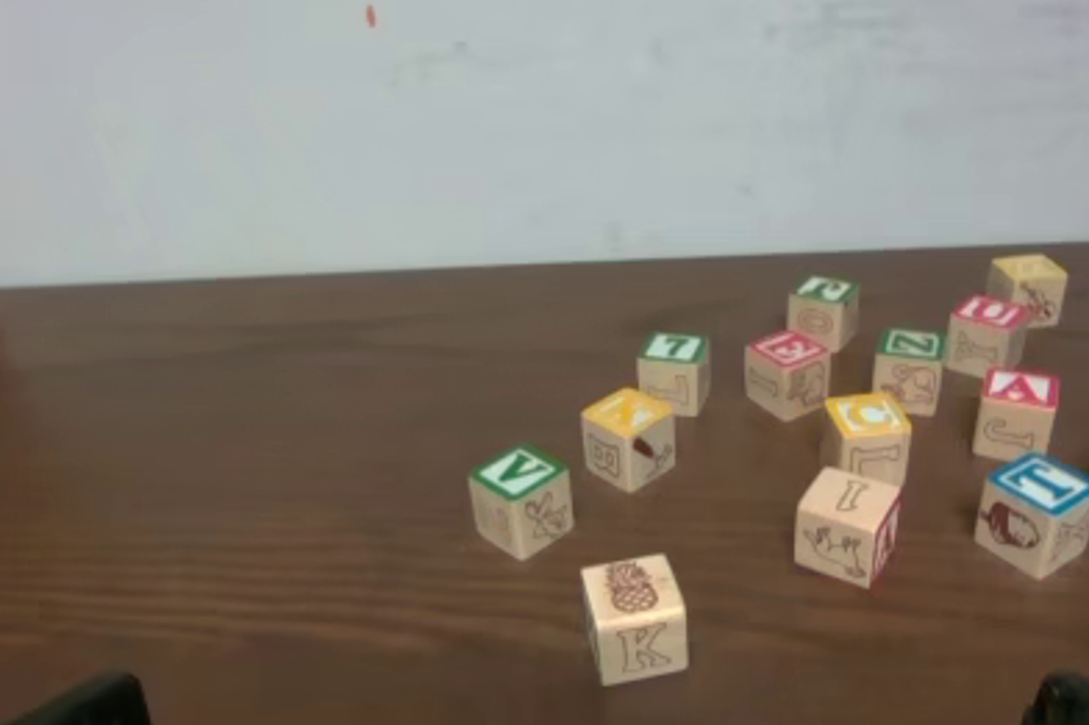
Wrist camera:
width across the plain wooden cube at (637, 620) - 3.2 cm
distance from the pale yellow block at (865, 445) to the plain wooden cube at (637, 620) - 13.5 cm
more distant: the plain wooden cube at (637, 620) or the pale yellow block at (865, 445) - the pale yellow block
